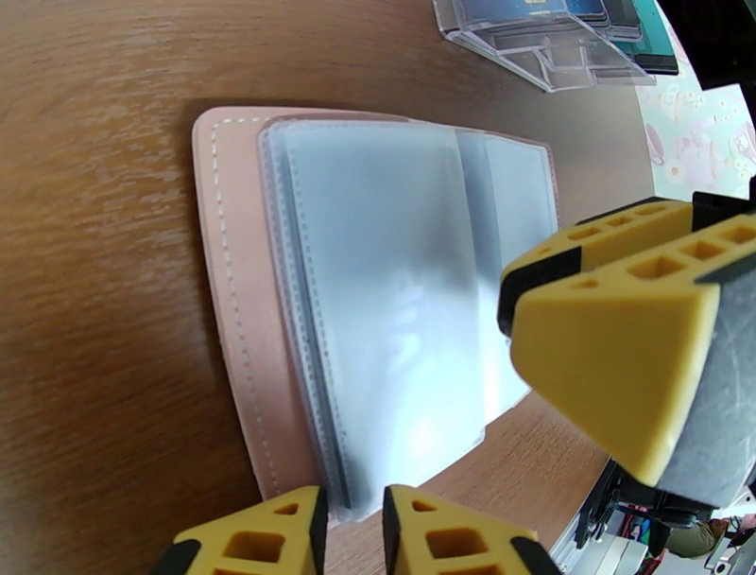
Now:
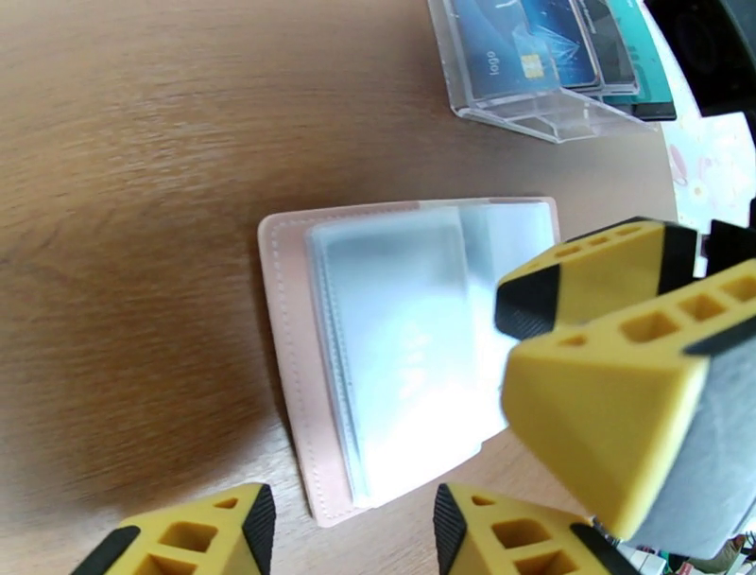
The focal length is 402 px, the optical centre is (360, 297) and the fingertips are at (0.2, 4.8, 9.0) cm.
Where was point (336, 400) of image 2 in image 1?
[302, 377]
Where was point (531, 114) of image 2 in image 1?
[527, 48]
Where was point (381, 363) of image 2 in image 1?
[365, 324]
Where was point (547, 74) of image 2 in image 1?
[551, 1]
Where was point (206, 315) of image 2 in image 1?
[112, 251]
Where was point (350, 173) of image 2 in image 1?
[318, 77]
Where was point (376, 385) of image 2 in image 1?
[357, 354]
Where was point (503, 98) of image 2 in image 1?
[499, 22]
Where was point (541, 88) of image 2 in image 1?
[543, 13]
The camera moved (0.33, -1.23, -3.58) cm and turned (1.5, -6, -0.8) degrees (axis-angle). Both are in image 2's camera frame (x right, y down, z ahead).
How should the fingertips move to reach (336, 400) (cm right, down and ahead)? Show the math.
In image 1: (302, 377)
Lens distortion: small, but there's too little parallax to triangulate reliably
Depth: about 11.7 cm
Right of the camera = (x - centre x) * depth / focal length = (336 - 360) * 11.7 / 402 = -0.7 cm
Down from the camera = (y - centre y) * depth / focal length = (400 - 297) * 11.7 / 402 = 3.0 cm
Offset = (right, down, depth) - fingertips = (-0.7, 3.0, 11.7) - (0.2, 4.8, 9.0) = (-0.9, -1.8, 2.7) cm
Between the fingers? no
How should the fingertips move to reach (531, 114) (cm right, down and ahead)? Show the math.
In image 1: (527, 48)
Lens distortion: too large to triangulate
Depth: about 14.5 cm
Right of the camera: about 7.3 cm
Down from the camera: about -7.8 cm
Offset = (right, down, depth) - fingertips = (7.3, -7.8, 14.5) - (0.2, 4.8, 9.0) = (7.1, -12.6, 5.5) cm
Between the fingers? no
